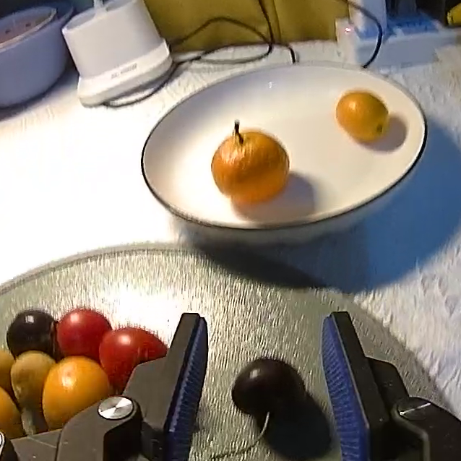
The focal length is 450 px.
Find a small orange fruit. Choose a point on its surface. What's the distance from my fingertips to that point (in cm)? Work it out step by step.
Where the fingertips would meet: pixel (268, 331), depth ≈ 12.9 cm
Small orange fruit: pixel (252, 164), depth ≈ 23.7 cm
Ahead = object depth - fingertip depth = 23.7 - 12.9 = 10.8 cm
Right of the fingertips ≈ -0.8 cm
Down from the fingertips ≈ -6.0 cm
Straight-line distance = √(ahead² + right² + down²) = √(10.8² + (-0.8)² + (-6.0)²) = 12.4 cm
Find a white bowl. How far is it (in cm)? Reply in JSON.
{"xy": [340, 177], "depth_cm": 26.4}
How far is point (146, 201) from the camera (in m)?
0.285
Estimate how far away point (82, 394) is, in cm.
15.3
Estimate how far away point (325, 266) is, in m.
0.223
